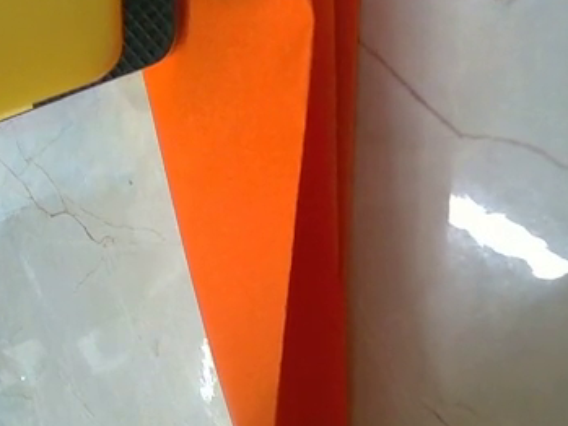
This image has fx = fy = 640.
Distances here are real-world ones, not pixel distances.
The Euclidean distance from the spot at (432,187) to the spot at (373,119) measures 0.4 inches.
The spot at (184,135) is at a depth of 3.6 inches.
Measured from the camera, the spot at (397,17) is 2.5 inches away.
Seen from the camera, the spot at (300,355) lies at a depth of 3.1 inches.
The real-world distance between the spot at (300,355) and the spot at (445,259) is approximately 0.9 inches.
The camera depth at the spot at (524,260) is 2.4 inches.
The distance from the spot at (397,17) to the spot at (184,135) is 1.5 inches.
